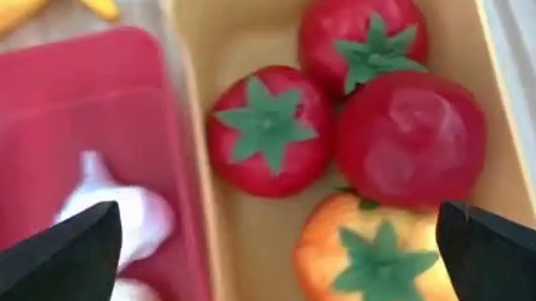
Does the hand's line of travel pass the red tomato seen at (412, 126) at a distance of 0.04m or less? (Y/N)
N.

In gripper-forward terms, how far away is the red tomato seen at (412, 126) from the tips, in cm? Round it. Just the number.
8

